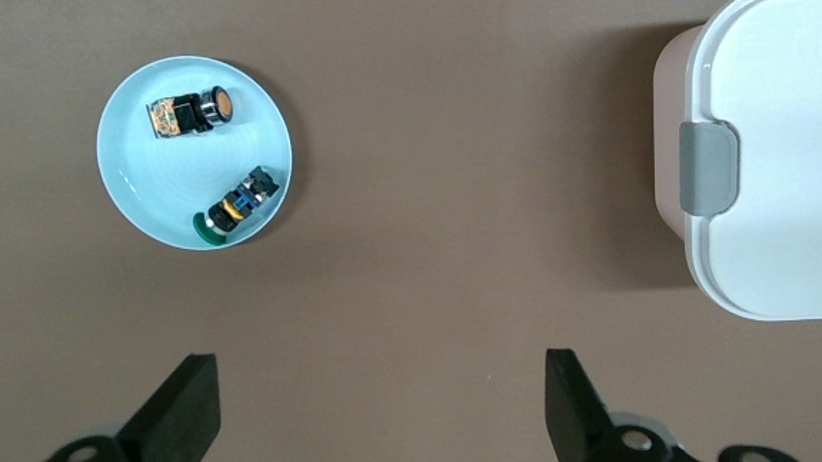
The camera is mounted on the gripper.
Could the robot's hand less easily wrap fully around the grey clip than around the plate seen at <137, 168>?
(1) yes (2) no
(2)
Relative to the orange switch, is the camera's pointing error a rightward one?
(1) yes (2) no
(1)
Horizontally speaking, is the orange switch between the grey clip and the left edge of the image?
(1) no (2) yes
(2)
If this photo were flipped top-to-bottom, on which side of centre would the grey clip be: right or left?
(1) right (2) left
(1)
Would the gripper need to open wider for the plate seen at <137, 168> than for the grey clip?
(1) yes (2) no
(1)
